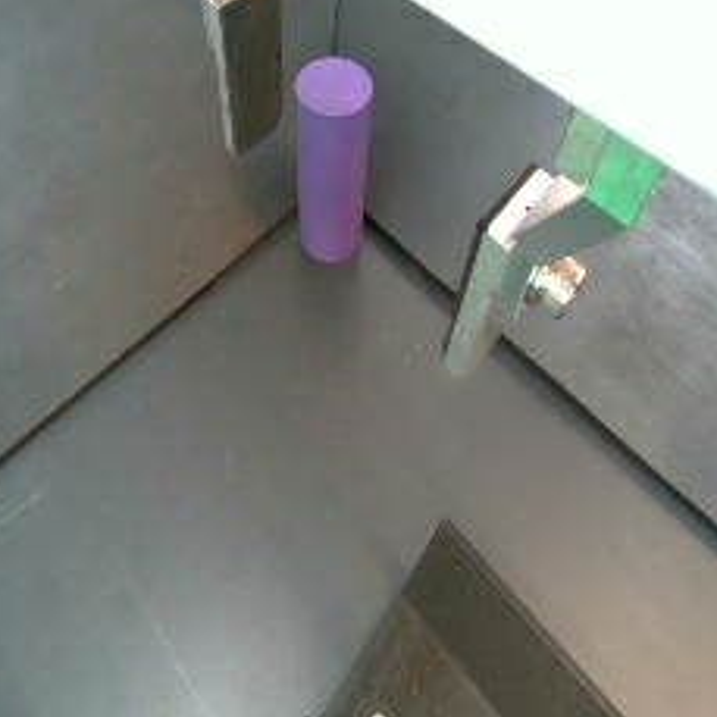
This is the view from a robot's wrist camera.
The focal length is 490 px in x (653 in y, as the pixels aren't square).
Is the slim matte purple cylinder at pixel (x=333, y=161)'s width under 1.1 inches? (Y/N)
N

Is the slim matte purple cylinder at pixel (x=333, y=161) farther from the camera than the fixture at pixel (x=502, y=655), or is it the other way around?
Looks like the slim matte purple cylinder.

